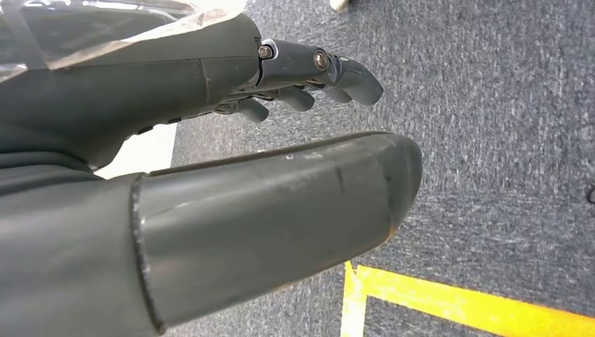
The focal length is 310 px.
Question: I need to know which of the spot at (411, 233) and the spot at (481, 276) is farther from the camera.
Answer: The spot at (411, 233).

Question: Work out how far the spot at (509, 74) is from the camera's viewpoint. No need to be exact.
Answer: 17 inches.

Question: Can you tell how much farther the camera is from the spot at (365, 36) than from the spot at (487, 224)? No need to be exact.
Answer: 6 inches.

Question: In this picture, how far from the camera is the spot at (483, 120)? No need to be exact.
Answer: 17 inches.

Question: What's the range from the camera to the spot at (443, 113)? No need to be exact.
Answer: 19 inches.

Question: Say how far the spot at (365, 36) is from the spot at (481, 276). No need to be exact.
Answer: 18 inches.

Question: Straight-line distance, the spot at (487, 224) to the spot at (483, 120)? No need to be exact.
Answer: 6 inches.

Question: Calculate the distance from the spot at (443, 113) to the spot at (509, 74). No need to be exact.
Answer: 4 inches.

